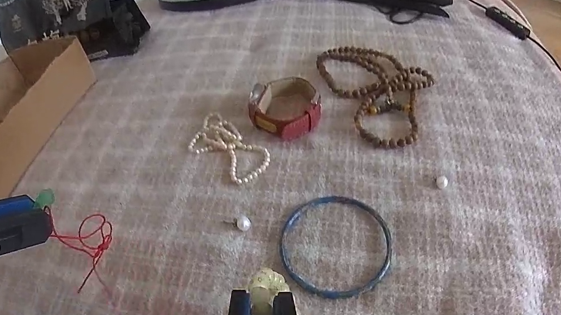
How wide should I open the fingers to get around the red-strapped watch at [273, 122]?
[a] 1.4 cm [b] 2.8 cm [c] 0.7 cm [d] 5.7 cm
d
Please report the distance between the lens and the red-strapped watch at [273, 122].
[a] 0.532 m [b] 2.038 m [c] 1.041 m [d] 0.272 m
d
